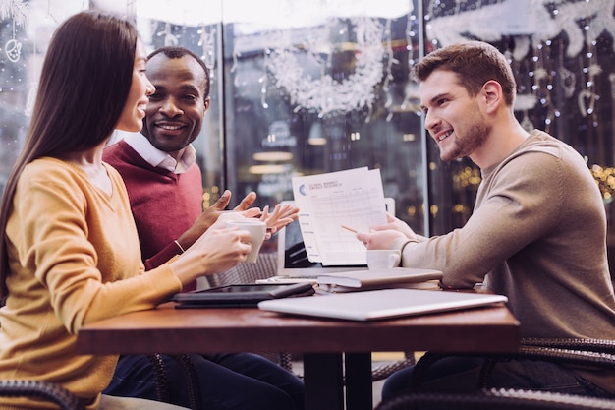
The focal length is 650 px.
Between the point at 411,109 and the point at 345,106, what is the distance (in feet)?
1.37

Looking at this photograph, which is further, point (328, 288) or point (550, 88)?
point (550, 88)

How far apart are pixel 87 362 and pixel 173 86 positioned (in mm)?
1256

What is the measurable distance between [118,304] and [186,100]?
1290 millimetres

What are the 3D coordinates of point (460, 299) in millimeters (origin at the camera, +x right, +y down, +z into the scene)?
(261, 161, 1112)

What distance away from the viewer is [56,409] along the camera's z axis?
1169mm

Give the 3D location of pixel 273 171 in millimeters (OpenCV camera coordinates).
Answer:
(-222, -219, 4273)

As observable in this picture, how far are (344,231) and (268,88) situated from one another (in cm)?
236

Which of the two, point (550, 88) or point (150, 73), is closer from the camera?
point (150, 73)

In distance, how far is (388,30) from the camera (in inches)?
161

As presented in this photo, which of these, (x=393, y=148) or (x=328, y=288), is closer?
(x=328, y=288)

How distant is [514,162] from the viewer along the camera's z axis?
1.63 m

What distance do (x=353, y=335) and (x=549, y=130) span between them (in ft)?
10.8

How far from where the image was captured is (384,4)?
4.09m

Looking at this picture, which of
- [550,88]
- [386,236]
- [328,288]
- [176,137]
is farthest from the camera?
[550,88]

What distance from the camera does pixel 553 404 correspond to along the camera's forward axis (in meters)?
0.90

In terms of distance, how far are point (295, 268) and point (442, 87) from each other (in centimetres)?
77

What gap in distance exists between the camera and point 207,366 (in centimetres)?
170

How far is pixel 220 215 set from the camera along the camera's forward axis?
186cm

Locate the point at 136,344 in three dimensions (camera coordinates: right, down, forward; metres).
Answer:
(-0.26, 0.21, 0.97)

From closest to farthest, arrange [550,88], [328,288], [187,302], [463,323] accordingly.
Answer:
[463,323]
[187,302]
[328,288]
[550,88]

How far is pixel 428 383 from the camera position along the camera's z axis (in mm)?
1524

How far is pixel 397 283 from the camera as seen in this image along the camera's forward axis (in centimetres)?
141
